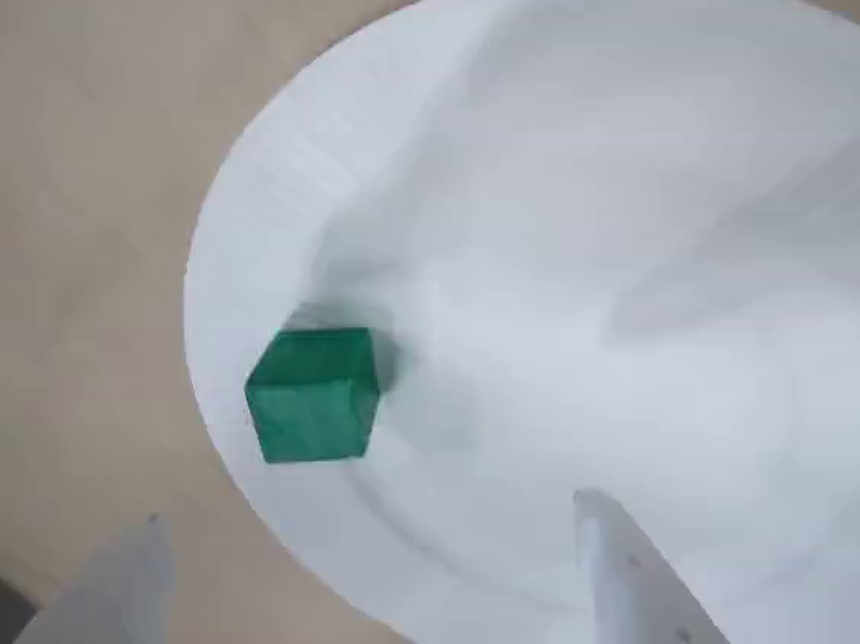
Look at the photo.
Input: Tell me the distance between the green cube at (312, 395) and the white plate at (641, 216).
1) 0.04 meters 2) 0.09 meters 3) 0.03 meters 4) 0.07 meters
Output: 4
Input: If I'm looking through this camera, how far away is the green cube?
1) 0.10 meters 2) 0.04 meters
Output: 1
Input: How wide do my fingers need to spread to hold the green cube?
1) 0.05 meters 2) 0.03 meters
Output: 2
